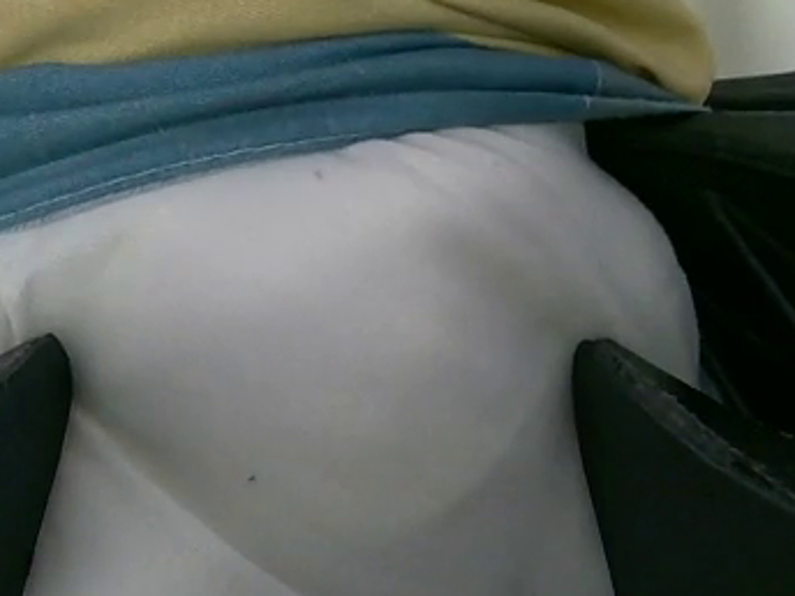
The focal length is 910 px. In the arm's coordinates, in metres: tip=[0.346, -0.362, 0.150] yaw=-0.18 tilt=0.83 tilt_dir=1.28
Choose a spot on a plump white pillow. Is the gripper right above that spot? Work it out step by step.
Plump white pillow: at (336, 356)
Going straight down, the gripper lands at: (312, 355)
Error right in the picture ~ 0.003 m
Error up in the picture ~ 0.003 m
Picture right, in the arm's axes = (cos(yaw), sin(yaw)) = (cos(-0.18), sin(-0.18)) = (0.984, -0.179)
Picture up, in the arm's axes = (-sin(yaw), cos(yaw)) = (0.179, 0.984)
Move = error right * picture right + error up * picture up = 0.003 * (0.984, -0.179) + 0.003 * (0.179, 0.984) = (0.003, 0.002) m
New position = tip + move = (0.346, -0.362) + (0.003, 0.002) = (0.349, -0.360) m
Length of the move = sqrt(0.003**2 + 0.002**2) = 0.004 m
Lined up (within 0.02 m)? 0.004 < 0.02, so yes
